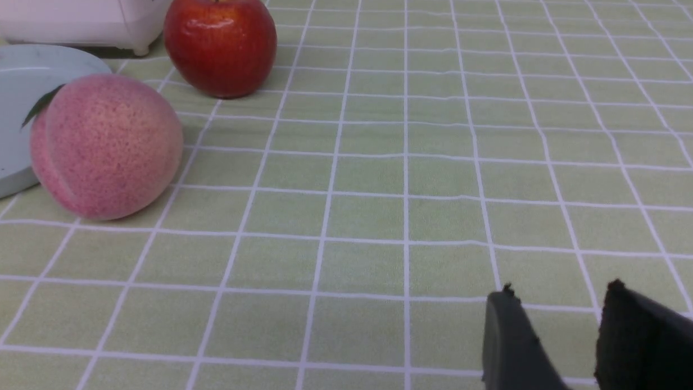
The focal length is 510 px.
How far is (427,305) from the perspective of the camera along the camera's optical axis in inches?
10.08

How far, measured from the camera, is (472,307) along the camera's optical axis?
0.254 metres

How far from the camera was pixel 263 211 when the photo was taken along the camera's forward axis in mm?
309

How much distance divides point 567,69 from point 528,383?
16.26 inches

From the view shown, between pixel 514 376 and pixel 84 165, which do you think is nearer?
pixel 514 376

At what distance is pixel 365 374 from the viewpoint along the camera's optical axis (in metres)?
0.229

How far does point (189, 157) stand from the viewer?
34.9cm

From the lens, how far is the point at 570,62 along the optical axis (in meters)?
0.443

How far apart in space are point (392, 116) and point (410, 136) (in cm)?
2.8

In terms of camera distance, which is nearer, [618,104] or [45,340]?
[45,340]

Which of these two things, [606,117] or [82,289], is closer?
[82,289]

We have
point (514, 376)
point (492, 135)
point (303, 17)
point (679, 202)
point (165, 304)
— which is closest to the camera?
point (514, 376)

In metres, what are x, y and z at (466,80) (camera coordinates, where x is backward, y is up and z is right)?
(-0.421, 0.094, 0.099)

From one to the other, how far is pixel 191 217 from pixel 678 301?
269mm

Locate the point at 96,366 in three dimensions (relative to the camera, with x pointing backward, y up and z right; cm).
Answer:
(-23.5, -7.8, -11.3)

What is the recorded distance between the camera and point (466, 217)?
30.2 centimetres

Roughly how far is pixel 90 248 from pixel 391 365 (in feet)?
0.587

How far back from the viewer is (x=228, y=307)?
0.257m

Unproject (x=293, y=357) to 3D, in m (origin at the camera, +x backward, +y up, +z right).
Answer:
(-0.236, -0.075, -0.025)

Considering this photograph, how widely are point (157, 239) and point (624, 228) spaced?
269 millimetres

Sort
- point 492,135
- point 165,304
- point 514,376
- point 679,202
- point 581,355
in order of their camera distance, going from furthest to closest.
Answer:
point 492,135, point 679,202, point 165,304, point 581,355, point 514,376

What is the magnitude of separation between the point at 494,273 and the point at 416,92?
0.187 metres

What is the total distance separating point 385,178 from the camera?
330mm
